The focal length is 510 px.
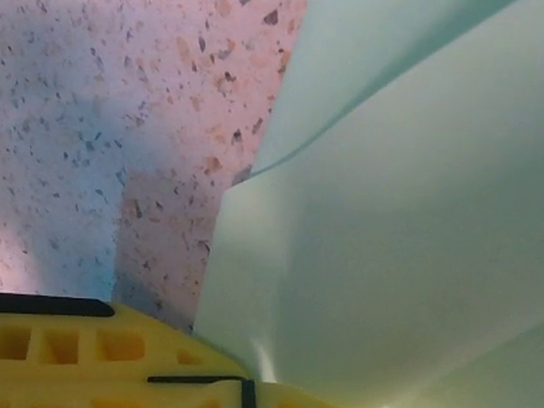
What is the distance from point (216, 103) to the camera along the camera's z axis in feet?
0.322

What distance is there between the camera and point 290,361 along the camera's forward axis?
10.3cm

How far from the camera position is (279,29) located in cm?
8.6

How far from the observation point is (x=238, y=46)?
0.091 meters

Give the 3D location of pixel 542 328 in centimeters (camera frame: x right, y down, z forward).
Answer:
(3.9, 1.8, 7.5)

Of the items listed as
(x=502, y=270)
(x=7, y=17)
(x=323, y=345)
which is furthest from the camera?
(x=7, y=17)

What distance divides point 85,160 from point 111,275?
0.032m

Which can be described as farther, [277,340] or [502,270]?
[277,340]

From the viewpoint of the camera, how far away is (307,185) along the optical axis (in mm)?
91

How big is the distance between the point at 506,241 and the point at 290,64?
0.142 feet

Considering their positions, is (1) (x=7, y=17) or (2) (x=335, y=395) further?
(1) (x=7, y=17)

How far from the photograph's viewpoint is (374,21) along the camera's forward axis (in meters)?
0.076

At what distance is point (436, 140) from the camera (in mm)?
76

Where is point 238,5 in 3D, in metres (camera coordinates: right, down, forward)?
(-0.006, -0.034, 0.089)

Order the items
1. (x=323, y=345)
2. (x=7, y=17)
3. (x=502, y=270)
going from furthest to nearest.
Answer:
(x=7, y=17) → (x=323, y=345) → (x=502, y=270)

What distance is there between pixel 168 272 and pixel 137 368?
0.084 feet

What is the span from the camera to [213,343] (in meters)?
0.117

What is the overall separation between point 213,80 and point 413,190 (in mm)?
42

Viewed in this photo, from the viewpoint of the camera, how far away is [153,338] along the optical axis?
11.1 cm

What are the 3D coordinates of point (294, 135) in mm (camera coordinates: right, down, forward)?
(4, -12, 90)

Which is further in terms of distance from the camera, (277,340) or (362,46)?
(277,340)

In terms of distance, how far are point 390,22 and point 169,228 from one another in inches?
2.58

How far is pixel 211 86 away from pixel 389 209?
4.1 cm
